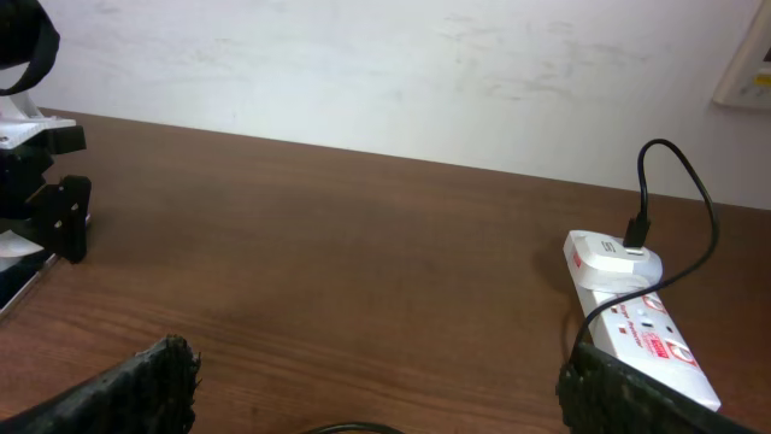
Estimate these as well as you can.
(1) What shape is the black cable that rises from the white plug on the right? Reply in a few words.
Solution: A curved loop
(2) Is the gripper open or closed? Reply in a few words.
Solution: It is open
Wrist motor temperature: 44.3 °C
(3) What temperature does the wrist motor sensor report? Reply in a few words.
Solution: 44.3 °C
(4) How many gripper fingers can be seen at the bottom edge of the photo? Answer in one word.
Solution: Two
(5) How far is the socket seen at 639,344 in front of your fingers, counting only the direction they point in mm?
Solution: approximately 155 millimetres
